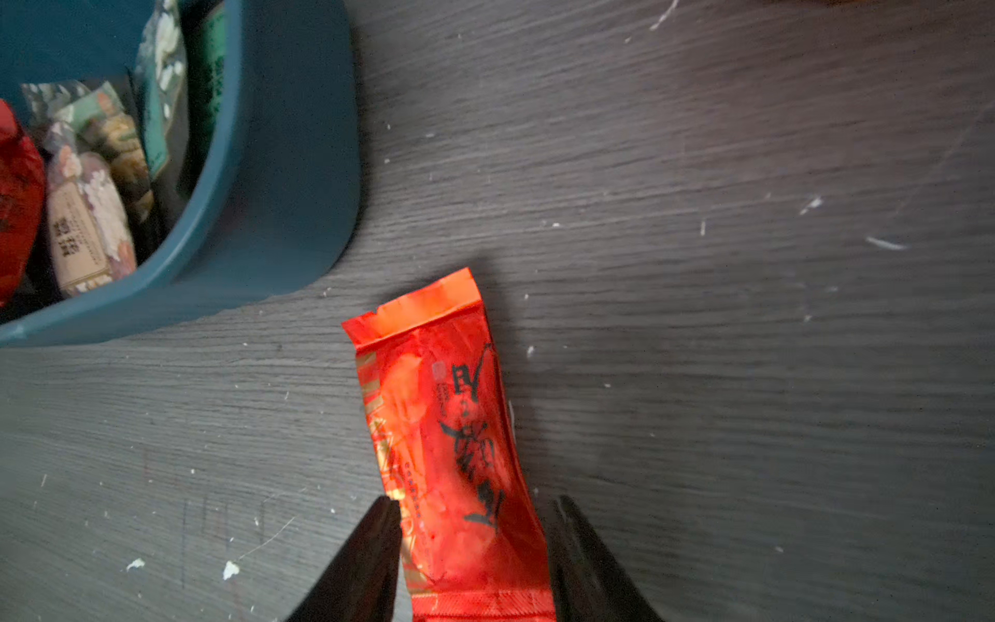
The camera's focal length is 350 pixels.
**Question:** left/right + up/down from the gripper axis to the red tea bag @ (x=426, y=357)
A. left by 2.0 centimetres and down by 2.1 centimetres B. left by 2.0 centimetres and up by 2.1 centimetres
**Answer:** B

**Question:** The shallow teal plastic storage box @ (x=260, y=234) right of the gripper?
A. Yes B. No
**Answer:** B

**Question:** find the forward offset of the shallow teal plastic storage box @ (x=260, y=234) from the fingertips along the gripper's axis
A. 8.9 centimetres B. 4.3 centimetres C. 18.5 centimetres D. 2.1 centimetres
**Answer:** B

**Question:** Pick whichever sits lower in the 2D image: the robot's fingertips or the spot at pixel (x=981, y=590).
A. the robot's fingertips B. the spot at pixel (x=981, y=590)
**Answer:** B

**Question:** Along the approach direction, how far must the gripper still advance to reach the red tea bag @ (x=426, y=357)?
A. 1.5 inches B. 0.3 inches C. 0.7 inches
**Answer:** A

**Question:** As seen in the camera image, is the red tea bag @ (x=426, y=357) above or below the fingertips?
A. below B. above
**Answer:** B

